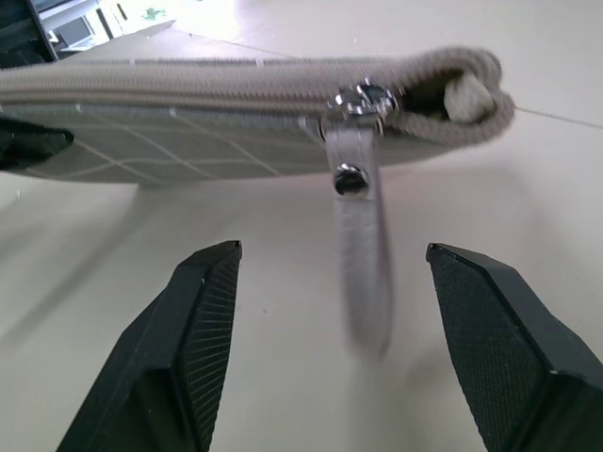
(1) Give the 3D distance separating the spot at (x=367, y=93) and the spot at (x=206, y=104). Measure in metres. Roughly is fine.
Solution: About 0.05 m.
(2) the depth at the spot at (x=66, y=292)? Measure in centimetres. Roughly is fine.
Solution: About 19 cm.
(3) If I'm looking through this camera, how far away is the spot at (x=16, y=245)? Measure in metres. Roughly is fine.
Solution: About 0.24 m.
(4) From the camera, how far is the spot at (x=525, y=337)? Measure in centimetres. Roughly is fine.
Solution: About 6 cm.
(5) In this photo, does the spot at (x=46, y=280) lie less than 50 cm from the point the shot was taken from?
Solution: Yes.
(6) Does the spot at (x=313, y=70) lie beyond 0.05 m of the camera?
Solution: Yes.
